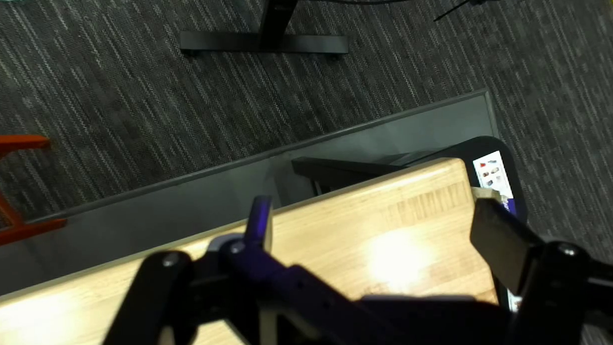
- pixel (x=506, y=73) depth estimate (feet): 4.9
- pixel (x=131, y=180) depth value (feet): 4.1
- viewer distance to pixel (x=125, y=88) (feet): 4.0
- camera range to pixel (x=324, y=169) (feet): 3.2
